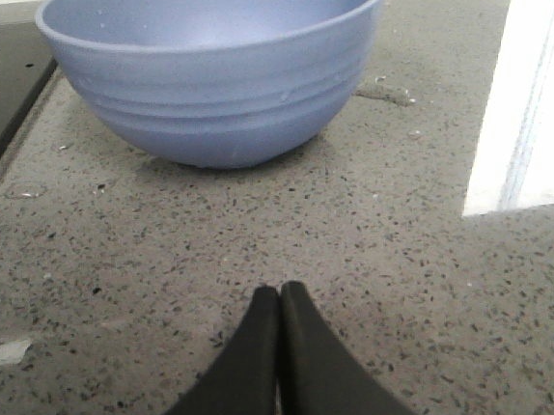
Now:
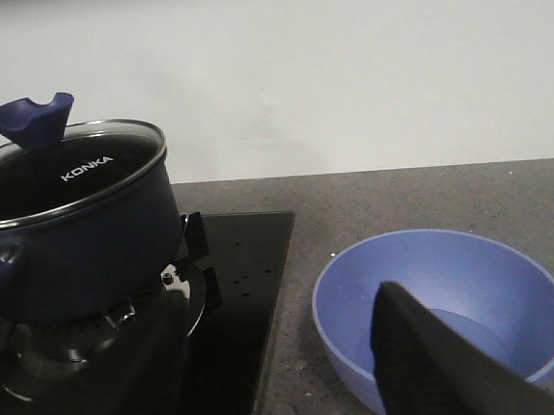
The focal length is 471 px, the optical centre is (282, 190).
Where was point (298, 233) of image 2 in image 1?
hidden
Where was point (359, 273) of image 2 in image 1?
[133, 14]
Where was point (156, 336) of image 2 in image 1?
on the gripper
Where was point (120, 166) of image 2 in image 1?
out of view
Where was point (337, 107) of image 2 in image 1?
out of view
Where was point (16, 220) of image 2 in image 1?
out of view
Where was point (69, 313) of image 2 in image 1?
out of view
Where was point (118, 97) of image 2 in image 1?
out of view
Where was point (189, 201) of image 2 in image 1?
out of view
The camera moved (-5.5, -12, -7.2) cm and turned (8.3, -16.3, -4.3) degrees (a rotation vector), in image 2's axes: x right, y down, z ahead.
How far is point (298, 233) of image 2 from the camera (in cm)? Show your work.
In image 1: hidden, so can't triangulate
Depth by eye: about 50.7 cm
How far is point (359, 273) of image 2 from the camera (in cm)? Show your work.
In image 1: (133, 14)
Lens distortion: small
Corrected for the turn = (133, 14) rotated by (-8.3, 16.3, 4.3) degrees = (285, 89)
Parallax in y = 89 - 273 = -184 px
Pixels from centre = 89 - 190 = -101 px
Depth = (focal length * move down - pixels from centre * move ahead) / parallax = (471 * (-12) - (-101) * (-7.2)) / (-184) = (-5652 - 727.2) / (-184) = -6379.2 / (-184) = 34.7 cm
